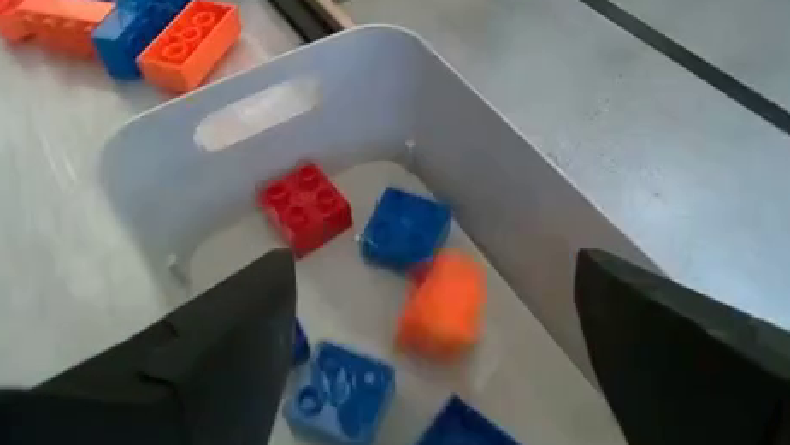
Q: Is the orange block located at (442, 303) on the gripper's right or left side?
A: right
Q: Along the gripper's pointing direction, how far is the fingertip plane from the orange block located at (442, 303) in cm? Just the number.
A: 8.3
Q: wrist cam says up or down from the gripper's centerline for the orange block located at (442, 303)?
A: down
